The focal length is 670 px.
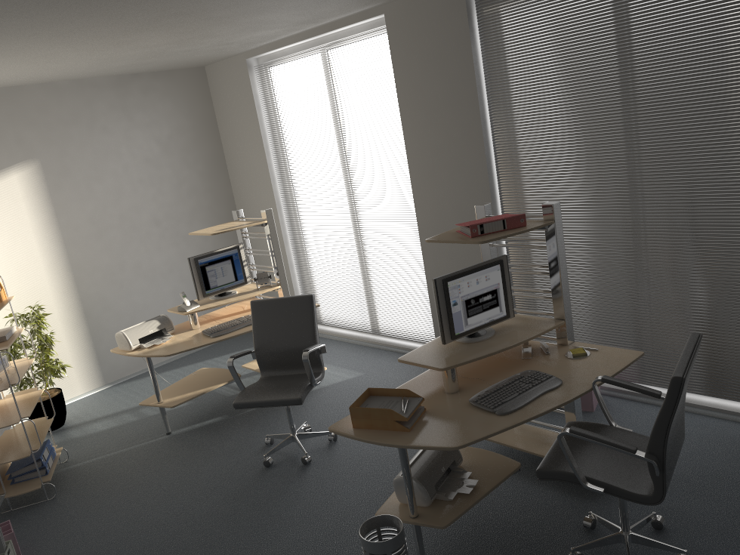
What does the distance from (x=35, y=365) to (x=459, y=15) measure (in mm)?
4508

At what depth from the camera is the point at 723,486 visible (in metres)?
3.56

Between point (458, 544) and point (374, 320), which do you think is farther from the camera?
point (374, 320)

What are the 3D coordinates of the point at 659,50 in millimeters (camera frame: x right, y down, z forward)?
(1694, -1325, 3939)

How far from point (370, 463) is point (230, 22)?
10.5ft

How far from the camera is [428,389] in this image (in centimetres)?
362

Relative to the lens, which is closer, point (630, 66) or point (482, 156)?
point (630, 66)

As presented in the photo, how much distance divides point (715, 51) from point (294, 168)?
423 centimetres

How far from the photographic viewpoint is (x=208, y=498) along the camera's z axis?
434cm

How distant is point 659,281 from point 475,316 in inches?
56.7

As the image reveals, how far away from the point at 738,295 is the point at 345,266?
11.8 ft

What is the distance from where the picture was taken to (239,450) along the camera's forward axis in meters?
4.92

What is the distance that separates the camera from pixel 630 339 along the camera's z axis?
4.62 m

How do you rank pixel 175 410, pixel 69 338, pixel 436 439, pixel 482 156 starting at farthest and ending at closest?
pixel 69 338 > pixel 175 410 > pixel 482 156 > pixel 436 439

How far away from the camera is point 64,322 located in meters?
6.45

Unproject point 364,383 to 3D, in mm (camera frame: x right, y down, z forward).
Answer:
(-49, 910, 5717)

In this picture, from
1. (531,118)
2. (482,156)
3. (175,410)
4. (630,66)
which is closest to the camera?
(630,66)

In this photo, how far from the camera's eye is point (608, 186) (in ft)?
14.5

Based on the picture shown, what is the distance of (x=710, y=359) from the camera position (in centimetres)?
425

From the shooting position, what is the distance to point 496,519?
3.61m

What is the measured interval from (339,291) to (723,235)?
3.77 meters

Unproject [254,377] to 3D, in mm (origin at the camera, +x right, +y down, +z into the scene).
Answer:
(-1090, 944, 6326)
